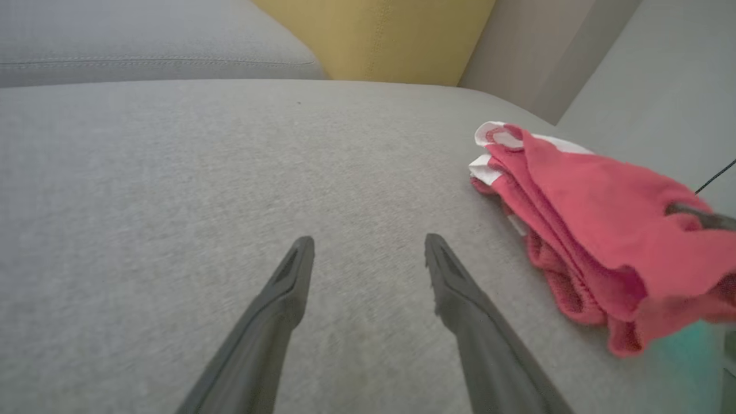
Measured from the camera, the yellow cushion located at [374, 34] is four hundred ninety-three millimetres away.
Measured from the camera, pixel [144, 247] is one hundred eighteen millimetres away.
Measured from the camera, pixel [411, 315] is one hundred thirty-three millimetres away.
Measured from the camera, pixel [654, 328] is one hundred thirty-two millimetres away.
